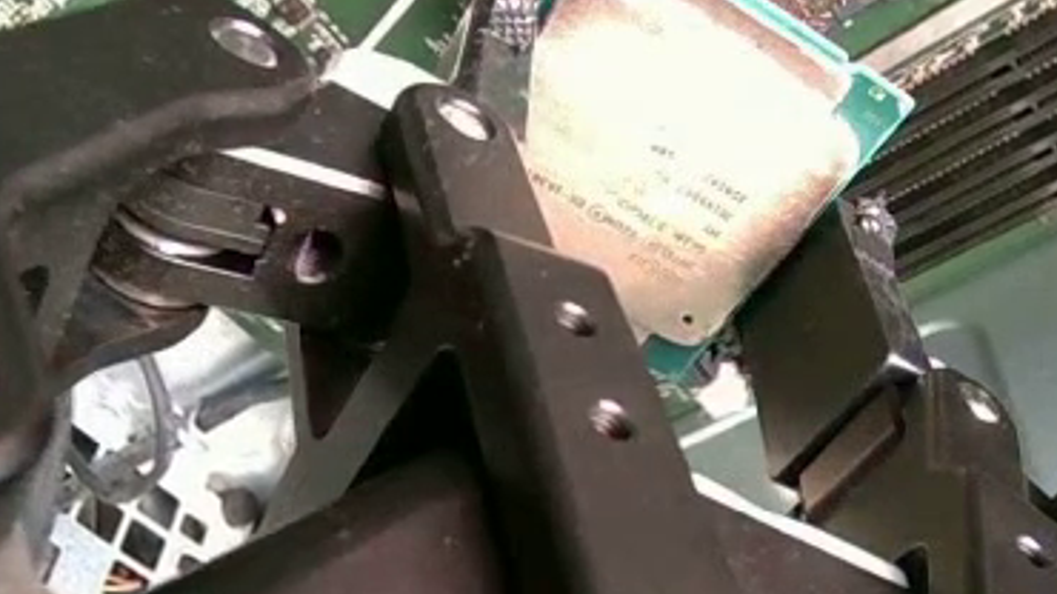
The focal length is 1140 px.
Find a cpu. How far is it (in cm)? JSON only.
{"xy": [684, 141], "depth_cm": 14.2}
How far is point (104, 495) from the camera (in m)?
0.274
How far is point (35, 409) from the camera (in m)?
0.065
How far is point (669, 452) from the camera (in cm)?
8.5
